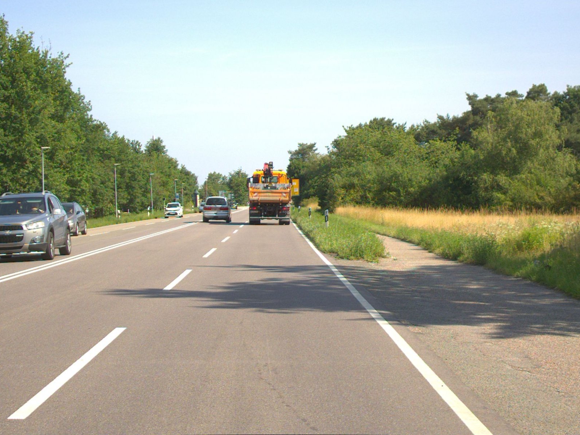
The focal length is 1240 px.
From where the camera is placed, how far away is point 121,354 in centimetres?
1214

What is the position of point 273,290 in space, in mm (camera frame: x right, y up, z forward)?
(-276, -1208, 20690)

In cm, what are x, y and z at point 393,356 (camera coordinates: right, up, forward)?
(100, -135, 1213)

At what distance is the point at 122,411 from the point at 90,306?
8.70 metres

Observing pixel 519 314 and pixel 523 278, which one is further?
pixel 523 278

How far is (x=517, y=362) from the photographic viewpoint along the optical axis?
12.1 meters

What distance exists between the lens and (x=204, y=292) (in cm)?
2009

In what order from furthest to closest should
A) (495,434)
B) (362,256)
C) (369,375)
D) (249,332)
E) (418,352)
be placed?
(362,256), (249,332), (418,352), (369,375), (495,434)

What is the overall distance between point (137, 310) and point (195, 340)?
3.75 meters

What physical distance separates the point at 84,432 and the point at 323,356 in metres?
4.27

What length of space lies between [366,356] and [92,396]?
3380 millimetres

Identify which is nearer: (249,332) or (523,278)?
(249,332)

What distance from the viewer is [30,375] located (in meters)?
10.7

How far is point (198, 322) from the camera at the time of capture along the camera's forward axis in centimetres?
1535

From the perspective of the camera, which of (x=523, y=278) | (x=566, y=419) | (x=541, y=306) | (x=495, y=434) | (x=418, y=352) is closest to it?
(x=495, y=434)

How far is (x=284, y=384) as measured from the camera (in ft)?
33.7

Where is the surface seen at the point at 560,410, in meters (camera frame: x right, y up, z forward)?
(2.04, -1.45, 9.42)

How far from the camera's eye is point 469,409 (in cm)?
913

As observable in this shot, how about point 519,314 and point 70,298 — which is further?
point 70,298

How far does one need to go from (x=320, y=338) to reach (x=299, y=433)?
5.50 meters

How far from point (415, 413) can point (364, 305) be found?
9.06m

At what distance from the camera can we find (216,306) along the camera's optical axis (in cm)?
1751

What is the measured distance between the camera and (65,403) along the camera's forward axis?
926 cm
